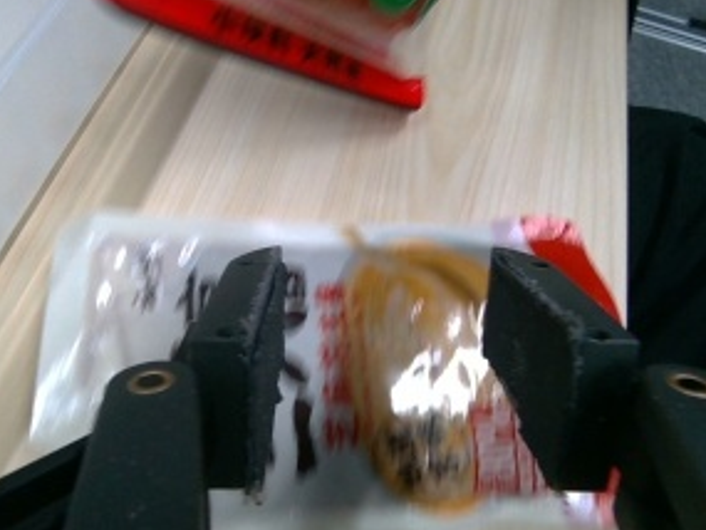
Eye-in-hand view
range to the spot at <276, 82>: 20.0 centimeters.
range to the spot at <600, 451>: 7.6 centimeters.
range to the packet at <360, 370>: 13.8 centimeters.
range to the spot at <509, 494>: 13.9 centimeters.
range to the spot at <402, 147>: 19.4 centimeters.
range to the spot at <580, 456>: 7.6 centimeters.
